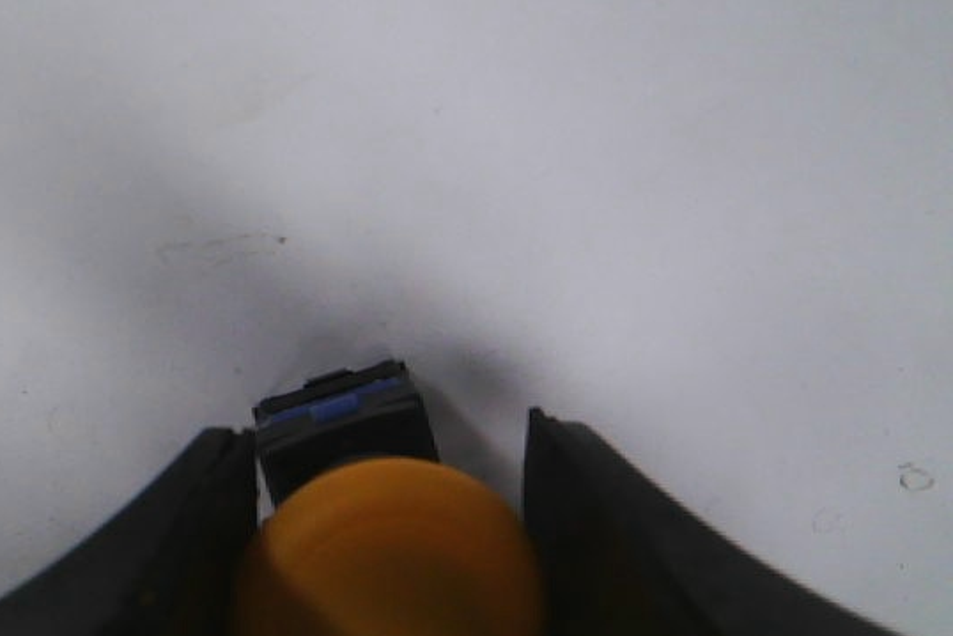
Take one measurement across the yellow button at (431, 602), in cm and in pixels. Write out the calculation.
True size: about 3.7 cm
Edge pixels: (236, 602), (542, 602)
Apparent size = 542 - 236 = 306 px
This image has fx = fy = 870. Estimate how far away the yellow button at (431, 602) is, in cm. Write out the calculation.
Depth = focal length * true size / apparent size = 870 * 3.7 / 306 = 10.5 cm
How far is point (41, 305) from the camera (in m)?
0.167
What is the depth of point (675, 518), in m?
0.093
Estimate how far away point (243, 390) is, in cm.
17.4
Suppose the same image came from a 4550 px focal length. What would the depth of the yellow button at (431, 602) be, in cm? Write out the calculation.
Depth = focal length * true size / apparent size = 4550 * 3.7 / 306 = 55.0 cm
